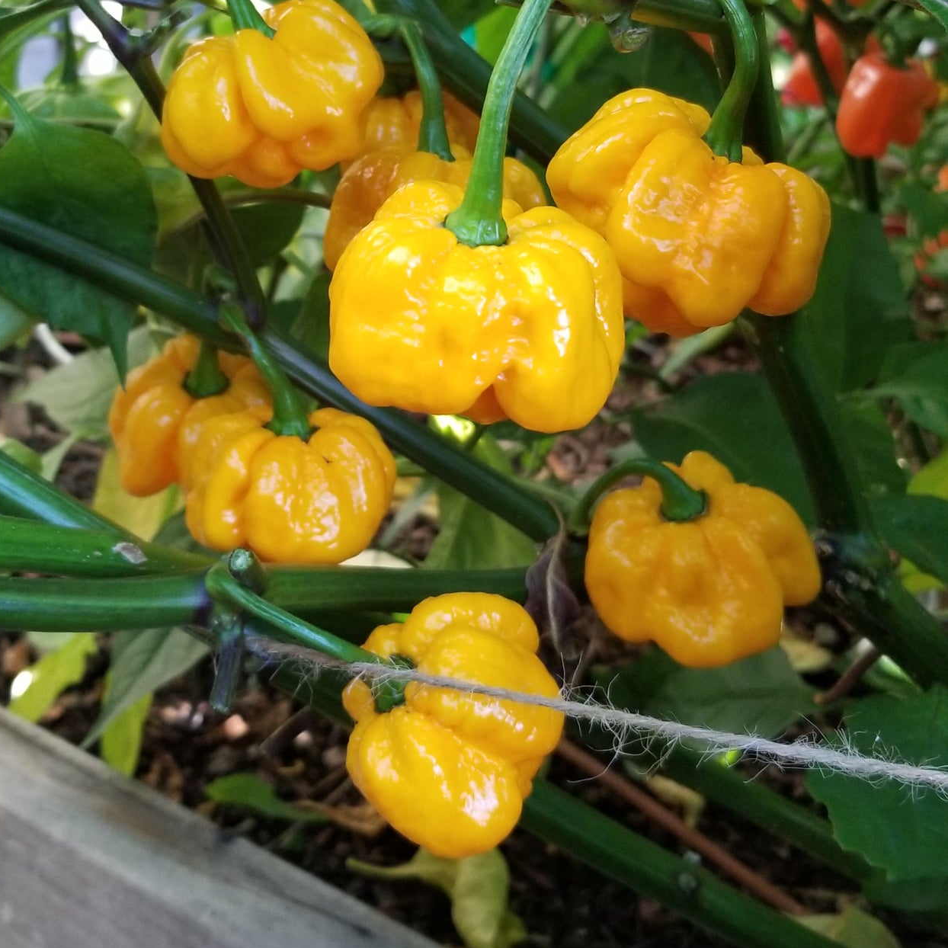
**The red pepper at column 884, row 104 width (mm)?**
My estimate is 34mm.

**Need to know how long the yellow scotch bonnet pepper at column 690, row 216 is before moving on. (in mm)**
Probably 49mm.

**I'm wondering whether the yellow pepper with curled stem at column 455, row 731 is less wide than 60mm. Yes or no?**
Yes

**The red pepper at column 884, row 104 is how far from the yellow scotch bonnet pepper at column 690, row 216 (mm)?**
The distance is about 258mm.

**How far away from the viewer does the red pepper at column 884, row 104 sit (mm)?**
Estimated at 576mm.

